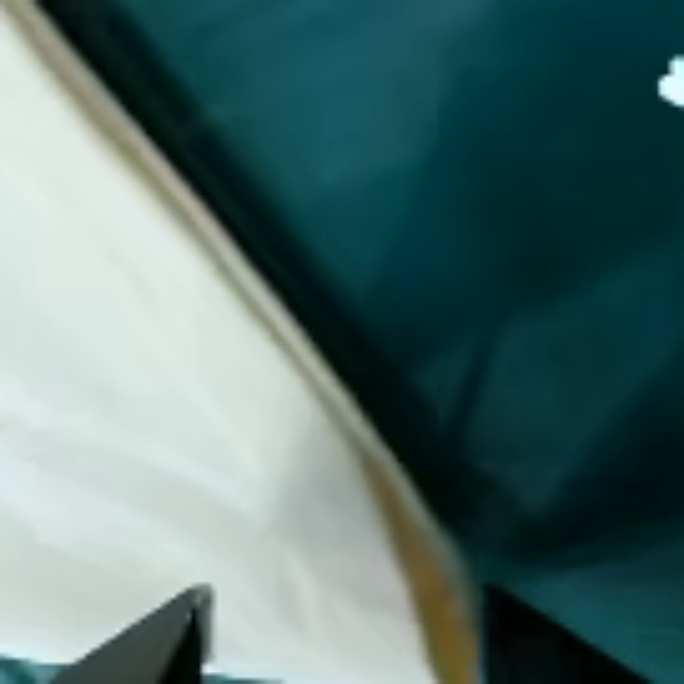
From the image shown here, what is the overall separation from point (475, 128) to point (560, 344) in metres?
0.028

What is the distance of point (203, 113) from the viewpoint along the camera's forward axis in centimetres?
13.0

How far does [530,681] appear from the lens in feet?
0.483

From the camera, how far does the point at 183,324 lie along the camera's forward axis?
150mm

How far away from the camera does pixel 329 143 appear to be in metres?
0.127

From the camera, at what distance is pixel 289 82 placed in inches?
4.87

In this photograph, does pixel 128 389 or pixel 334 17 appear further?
pixel 128 389

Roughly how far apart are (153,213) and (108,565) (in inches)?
3.16

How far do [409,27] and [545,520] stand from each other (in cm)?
6.8

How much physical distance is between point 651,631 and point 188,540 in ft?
0.233

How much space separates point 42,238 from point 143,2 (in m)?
0.038

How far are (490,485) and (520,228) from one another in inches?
1.59

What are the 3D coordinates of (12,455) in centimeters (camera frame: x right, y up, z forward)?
(-5.4, -1.8, 18.6)

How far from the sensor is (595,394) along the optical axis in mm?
135

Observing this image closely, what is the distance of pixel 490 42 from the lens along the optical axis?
0.370 feet

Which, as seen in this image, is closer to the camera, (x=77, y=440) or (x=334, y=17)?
(x=334, y=17)

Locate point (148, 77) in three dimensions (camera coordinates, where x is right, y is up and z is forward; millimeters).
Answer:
(-22, 29, 130)

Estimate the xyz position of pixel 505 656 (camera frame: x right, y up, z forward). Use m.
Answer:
(0.023, -0.044, 0.159)

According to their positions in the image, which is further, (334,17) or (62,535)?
(62,535)

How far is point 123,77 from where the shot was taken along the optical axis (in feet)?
0.432

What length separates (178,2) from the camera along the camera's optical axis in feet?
0.404
